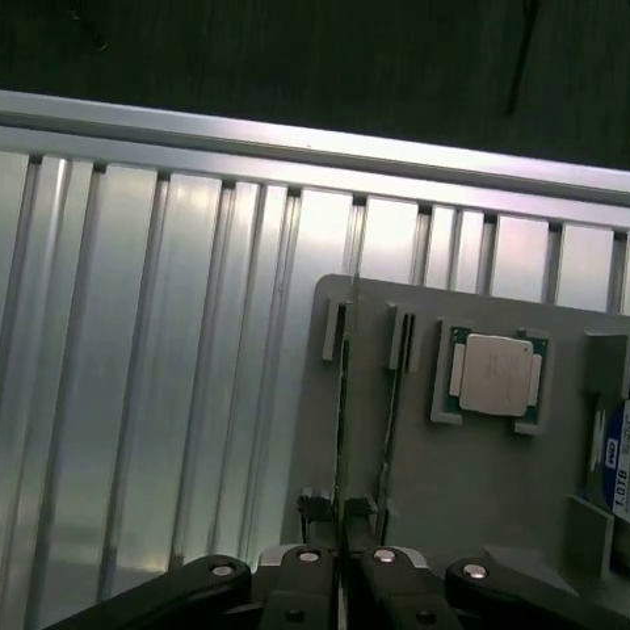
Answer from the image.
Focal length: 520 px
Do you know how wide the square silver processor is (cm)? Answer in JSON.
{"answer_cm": 3.8}

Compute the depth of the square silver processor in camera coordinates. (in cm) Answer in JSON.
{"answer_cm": 28.2}

